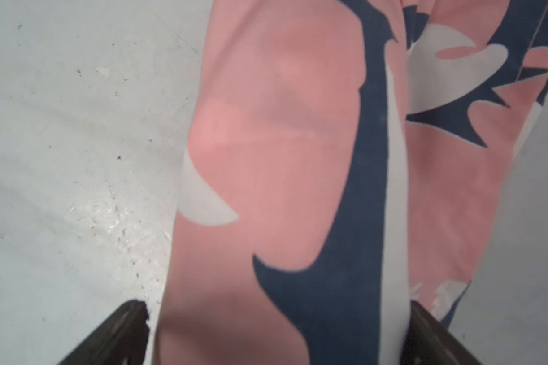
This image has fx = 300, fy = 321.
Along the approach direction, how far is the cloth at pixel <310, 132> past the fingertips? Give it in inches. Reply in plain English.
The gripper's remaining advance to be level with the cloth at pixel <310, 132> is 0.4in.
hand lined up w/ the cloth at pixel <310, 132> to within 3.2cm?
no
